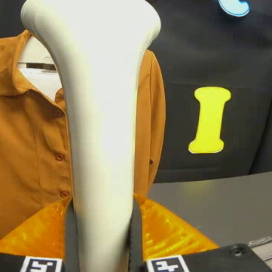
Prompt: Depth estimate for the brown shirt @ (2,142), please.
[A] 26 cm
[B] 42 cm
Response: B

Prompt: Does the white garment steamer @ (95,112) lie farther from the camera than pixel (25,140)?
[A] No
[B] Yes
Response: A

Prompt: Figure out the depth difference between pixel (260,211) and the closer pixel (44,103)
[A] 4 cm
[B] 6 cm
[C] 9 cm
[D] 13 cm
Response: C

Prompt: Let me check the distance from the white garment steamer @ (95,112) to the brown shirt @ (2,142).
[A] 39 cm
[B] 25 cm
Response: A

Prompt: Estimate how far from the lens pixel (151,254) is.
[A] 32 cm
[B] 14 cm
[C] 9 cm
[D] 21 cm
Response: C

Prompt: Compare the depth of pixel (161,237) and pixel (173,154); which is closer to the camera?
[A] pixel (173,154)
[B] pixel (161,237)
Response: B

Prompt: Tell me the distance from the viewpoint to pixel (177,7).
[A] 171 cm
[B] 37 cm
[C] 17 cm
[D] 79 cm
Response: D

